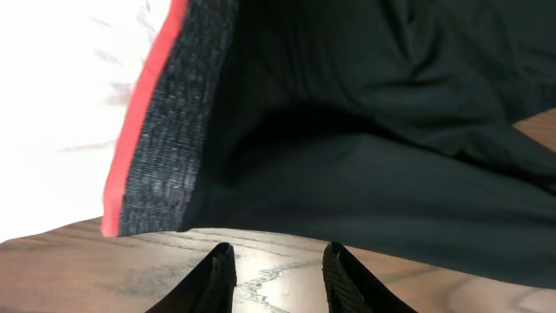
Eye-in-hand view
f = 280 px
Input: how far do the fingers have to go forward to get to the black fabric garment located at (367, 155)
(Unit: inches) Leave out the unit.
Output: 6.4
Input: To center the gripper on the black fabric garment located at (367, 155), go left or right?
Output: right
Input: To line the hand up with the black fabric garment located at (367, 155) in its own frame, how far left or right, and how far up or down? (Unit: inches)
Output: right 3.2, down 1.6
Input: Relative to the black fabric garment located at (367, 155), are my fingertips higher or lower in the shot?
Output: lower
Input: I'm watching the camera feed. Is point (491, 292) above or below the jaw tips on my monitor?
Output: below
